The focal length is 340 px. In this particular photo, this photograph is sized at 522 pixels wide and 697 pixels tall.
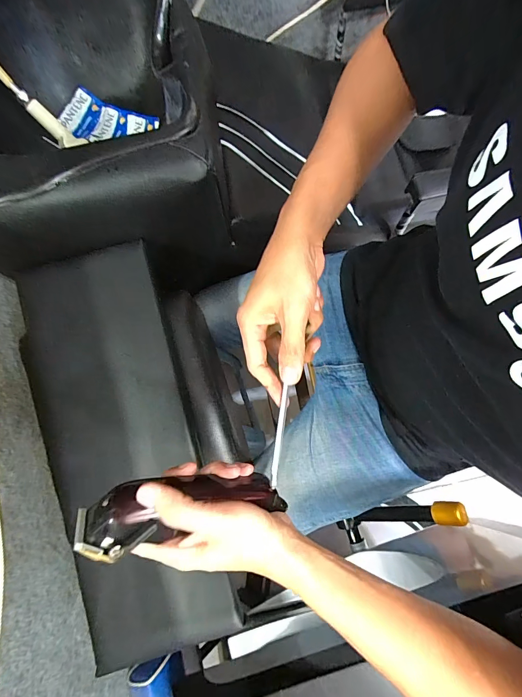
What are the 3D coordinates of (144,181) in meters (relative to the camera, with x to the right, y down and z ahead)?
(-0.158, -0.226, 0.467)

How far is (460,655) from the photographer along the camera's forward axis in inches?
10.51

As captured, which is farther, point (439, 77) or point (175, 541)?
point (439, 77)

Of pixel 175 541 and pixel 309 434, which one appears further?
pixel 309 434

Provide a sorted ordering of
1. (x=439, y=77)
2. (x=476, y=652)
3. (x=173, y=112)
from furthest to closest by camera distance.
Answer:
(x=173, y=112) > (x=439, y=77) > (x=476, y=652)

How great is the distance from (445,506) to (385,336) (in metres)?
0.264

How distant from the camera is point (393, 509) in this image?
21.95 inches

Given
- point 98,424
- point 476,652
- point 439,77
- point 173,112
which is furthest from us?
point 173,112

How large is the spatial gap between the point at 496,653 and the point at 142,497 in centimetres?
31.8

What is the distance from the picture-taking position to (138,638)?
466 millimetres

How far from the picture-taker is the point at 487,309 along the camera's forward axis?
0.243 meters

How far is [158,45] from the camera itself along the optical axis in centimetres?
53.9

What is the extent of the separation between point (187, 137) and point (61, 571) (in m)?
0.730

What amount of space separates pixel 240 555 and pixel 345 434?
30.6 cm

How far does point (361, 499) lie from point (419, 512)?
0.086 meters

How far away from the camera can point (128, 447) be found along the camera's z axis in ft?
1.683

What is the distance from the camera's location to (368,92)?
34.0 cm

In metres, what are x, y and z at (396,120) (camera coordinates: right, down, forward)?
(0.141, -0.237, 0.360)

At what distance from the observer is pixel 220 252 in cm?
66.4

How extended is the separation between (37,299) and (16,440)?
0.227 metres

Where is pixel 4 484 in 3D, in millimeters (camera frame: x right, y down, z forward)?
(-377, 199, 506)

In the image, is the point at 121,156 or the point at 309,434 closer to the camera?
the point at 121,156

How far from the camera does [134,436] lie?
513 millimetres
